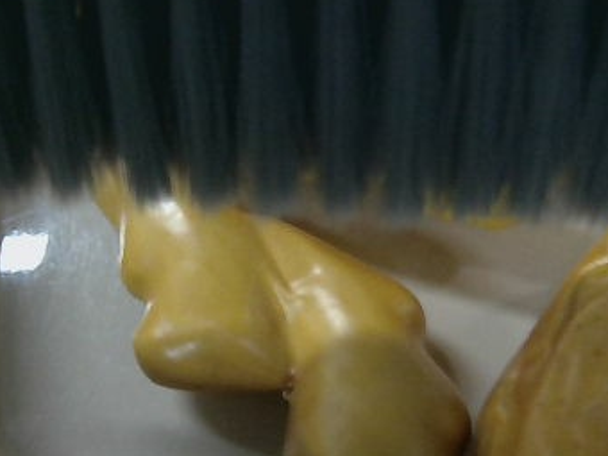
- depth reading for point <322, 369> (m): 0.165
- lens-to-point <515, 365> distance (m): 0.156
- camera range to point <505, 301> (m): 0.204
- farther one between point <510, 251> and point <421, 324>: point <510, 251>
